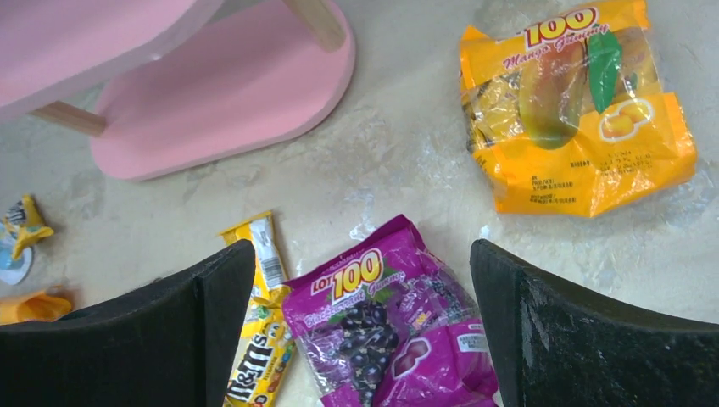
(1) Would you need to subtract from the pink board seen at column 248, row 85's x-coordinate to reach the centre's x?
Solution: No
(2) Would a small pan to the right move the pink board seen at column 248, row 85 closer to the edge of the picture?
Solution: Yes
